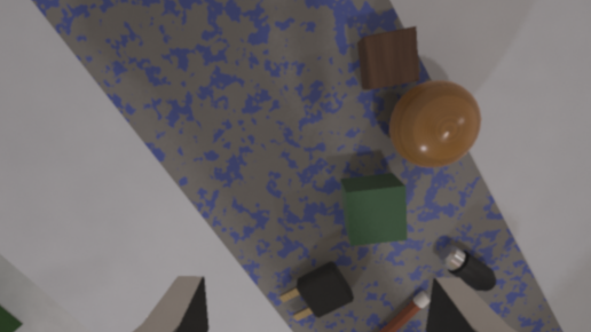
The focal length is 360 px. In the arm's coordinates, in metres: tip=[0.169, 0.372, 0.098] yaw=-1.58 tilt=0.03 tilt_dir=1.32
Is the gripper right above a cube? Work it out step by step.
Cube: at (375, 208)
Going straight down, the gripper lands at: (311, 193)
Gap right in the picture ≈ 0.043 m
Gap up in the picture ≈ 0.000 m
Picture right, in the arm's axes = (cos(yaw), sin(yaw)) = (cos(-1.58), sin(-1.58)) = (-0.009, -1.000)
Picture up, in the arm's axes = (-sin(yaw), cos(yaw)) = (1.000, -0.009)
Move = gap right × picture right + gap up × picture up = 0.043 × (-0.009, -1.000) + 0.000 × (1.000, -0.009) = (0.000, -0.043) m
Goal = tip + move = (0.169, 0.372) + (0.000, -0.043) = (0.169, 0.329) m
Distance to move = √(0.000² + (-0.043)²) = 0.043 m
Lined up (within 0.02 m)? 0.043 ≥ 0.02, so no
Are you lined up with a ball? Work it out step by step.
Ball: at (435, 124)
Going straight down, the gripper lands at: (311, 193)
Gap right in the picture ≈ 0.071 m
Gap up in the picture ≈ 0.060 m
Picture right, in the arm's axes = (cos(yaw), sin(yaw)) = (cos(-1.58), sin(-1.58)) = (-0.009, -1.000)
Picture up, in the arm's axes = (-sin(yaw), cos(yaw)) = (1.000, -0.009)
Move = gap right × picture right + gap up × picture up = 0.071 × (-0.009, -1.000) + 0.060 × (1.000, -0.009) = (0.059, -0.072) m
Goal = tip + move = (0.169, 0.372) + (0.059, -0.072) = (0.228, 0.300) m
Distance to move = √(0.059² + (-0.072)²) = 0.093 m
Lined up (within 0.02 m)? 0.093 ≥ 0.02, so no
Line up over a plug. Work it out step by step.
Plug: at (321, 291)
Going straight down, the gripper lands at: (311, 193)
Gap right in the picture ≈ 0.009 m
Gap up in the picture ≈ -0.079 m
Picture right, in the arm's axes = (cos(yaw), sin(yaw)) = (cos(-1.58), sin(-1.58)) = (-0.009, -1.000)
Picture up, in the arm's axes = (-sin(yaw), cos(yaw)) = (1.000, -0.009)
Move = gap right × picture right + gap up × picture up = 0.009 × (-0.009, -1.000) + (-0.079) × (1.000, -0.009) = (-0.079, -0.008) m
Goal = tip + move = (0.169, 0.372) + (-0.079, -0.008) = (0.090, 0.364) m
Distance to move = √((-0.079)² + (-0.008)²) = 0.079 m
Lined up before moving (within 0.02 m)? 0.079 ≥ 0.02, so no
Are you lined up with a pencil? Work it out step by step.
Pencil: at (387, 331)
Going straight down, the gripper lands at: (311, 193)
Gap right in the picture ≈ 0.069 m
Gap up in the picture ≈ -0.123 m
Picture right, in the arm's axes = (cos(yaw), sin(yaw)) = (cos(-1.58), sin(-1.58)) = (-0.009, -1.000)
Picture up, in the arm's axes = (-sin(yaw), cos(yaw)) = (1.000, -0.009)
Move = gap right × picture right + gap up × picture up = 0.069 × (-0.009, -1.000) + (-0.123) × (1.000, -0.009) = (-0.124, -0.068) m
Goal = tip + move = (0.169, 0.372) + (-0.124, -0.068) = (0.045, 0.304) m
Distance to move = √((-0.124)² + (-0.068)²) = 0.141 m
Lined up (within 0.02 m)? 0.141 ≥ 0.02, so no
